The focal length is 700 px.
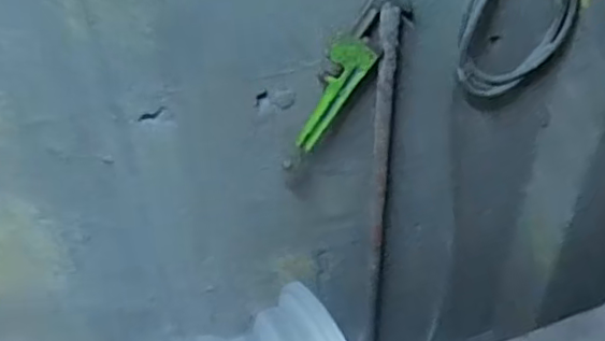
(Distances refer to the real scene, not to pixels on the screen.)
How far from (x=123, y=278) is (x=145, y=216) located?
0.375 ft

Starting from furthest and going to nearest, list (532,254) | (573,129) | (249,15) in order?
(532,254), (573,129), (249,15)

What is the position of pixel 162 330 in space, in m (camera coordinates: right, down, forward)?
(-0.209, 0.240, 1.051)

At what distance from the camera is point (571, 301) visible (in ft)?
3.805

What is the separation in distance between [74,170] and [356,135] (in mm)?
357

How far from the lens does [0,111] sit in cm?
74.8

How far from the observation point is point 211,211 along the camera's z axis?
96.3cm

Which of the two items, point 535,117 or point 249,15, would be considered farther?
point 535,117

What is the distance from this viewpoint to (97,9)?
28.55 inches

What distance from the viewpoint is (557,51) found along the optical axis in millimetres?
926

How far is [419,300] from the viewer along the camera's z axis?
46.08 inches

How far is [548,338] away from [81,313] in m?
0.627

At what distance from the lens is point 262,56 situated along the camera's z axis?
0.840 m

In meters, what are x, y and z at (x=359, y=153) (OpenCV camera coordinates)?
(0.077, -0.023, 0.948)

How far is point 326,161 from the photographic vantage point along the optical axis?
37.41 inches

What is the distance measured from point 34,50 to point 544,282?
0.857 meters

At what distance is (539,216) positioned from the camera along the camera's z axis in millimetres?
1105

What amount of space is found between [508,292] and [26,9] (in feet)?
2.929

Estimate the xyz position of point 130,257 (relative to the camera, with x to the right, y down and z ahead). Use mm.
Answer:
(-236, 120, 967)

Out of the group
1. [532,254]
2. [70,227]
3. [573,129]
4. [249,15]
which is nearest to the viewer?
[249,15]

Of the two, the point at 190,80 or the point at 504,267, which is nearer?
the point at 190,80

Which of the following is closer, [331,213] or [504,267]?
[331,213]

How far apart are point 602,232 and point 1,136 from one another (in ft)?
2.837
